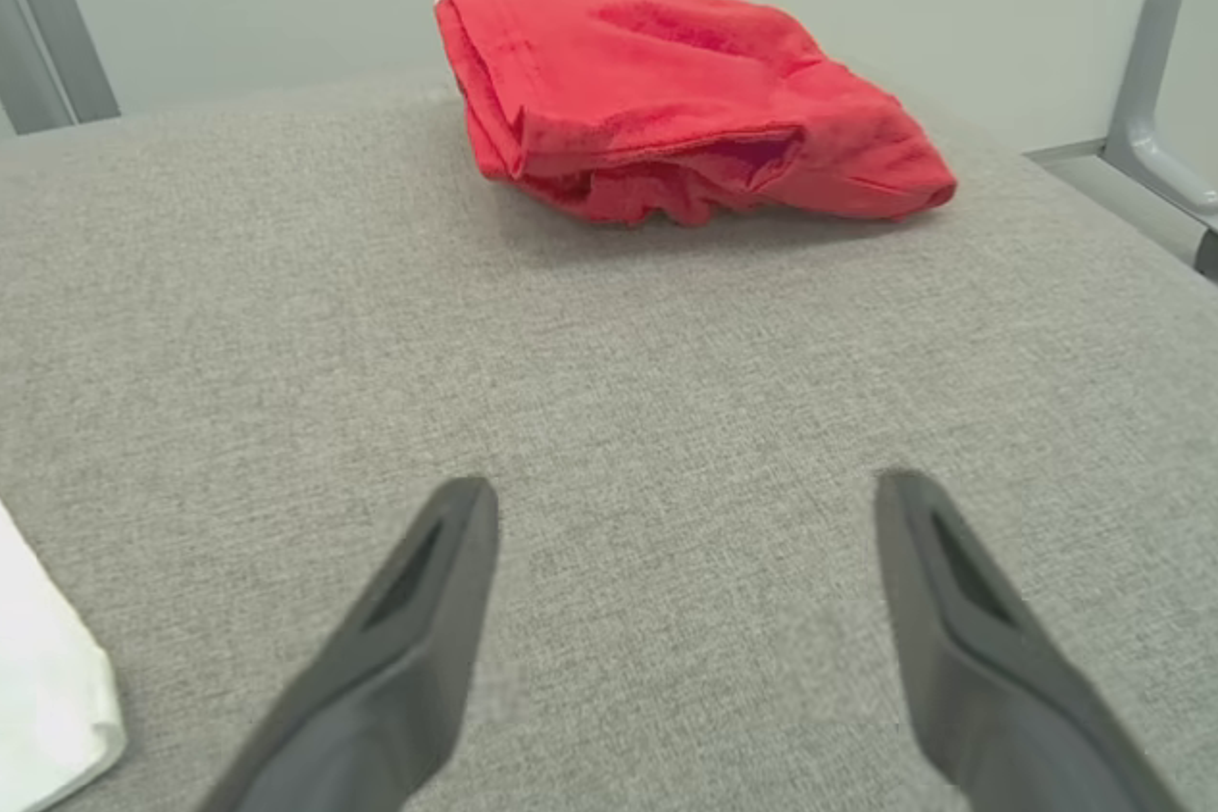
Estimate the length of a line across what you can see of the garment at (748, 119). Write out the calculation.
True size ≈ 15.5 cm
Opposite edges: (459, 83), (930, 143)
Apparent size = sqrt((930 - 459)^2 + (143 - 83)^2) = 475 px
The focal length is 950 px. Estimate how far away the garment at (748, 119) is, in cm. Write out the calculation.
Distance from the camera = focal length * true size / apparent size = 950 * 15.5 / 475 = 31.0 cm
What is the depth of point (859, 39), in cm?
85.7
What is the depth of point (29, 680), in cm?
18.4
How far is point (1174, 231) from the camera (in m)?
1.05
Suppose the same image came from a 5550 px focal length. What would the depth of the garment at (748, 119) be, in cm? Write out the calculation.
Distance from the camera = focal length * true size / apparent size = 5550 * 15.5 / 475 = 181.1 cm
